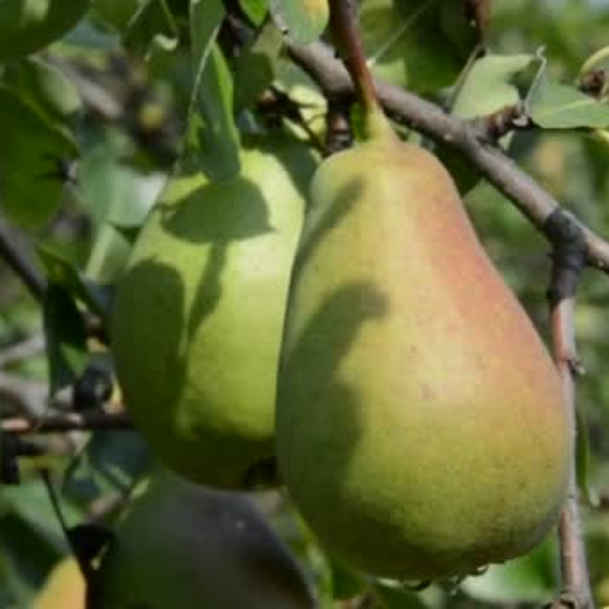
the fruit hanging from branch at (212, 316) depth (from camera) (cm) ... 71.6
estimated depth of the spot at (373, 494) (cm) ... 63.7
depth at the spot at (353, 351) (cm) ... 64.7
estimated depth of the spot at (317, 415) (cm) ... 64.3
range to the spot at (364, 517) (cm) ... 63.9
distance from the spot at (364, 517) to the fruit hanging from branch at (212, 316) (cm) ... 9.4
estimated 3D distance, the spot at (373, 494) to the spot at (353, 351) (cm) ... 3.2
